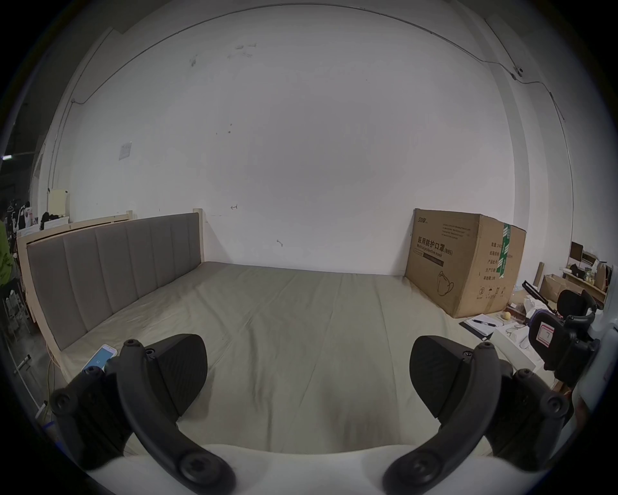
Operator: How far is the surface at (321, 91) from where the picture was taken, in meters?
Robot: Approximately 0.98 meters.
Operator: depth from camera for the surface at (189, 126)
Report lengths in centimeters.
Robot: I'd say 101 centimeters.
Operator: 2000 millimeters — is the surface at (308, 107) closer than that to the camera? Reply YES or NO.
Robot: YES.
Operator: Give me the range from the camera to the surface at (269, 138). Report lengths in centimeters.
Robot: It's roughly 106 centimeters from the lens.
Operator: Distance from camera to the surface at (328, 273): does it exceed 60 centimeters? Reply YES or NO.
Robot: YES.
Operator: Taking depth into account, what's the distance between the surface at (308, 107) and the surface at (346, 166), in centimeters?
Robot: It comes to 50 centimeters.
